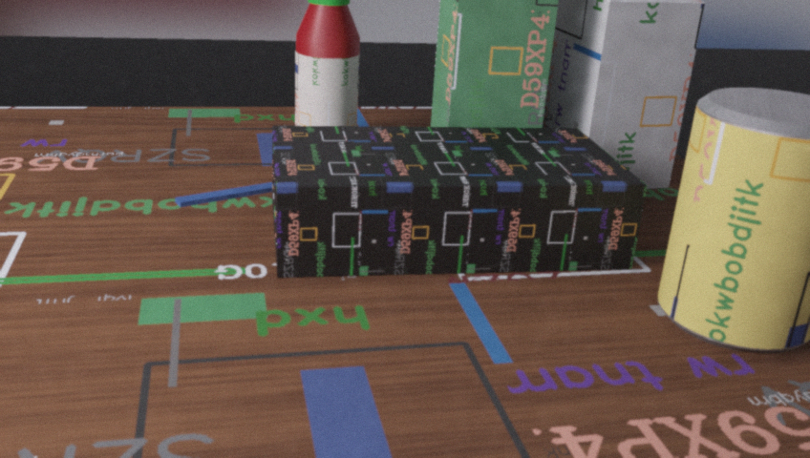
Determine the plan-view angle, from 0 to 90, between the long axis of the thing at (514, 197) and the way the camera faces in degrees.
79°.
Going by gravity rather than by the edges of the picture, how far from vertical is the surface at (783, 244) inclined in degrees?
0°.
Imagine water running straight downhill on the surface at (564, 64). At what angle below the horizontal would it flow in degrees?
90°.
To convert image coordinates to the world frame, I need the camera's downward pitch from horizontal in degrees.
23°.
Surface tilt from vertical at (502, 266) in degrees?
1°.
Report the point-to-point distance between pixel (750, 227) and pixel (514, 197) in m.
0.118 meters.
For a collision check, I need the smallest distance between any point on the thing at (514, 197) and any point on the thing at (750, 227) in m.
0.026 meters.
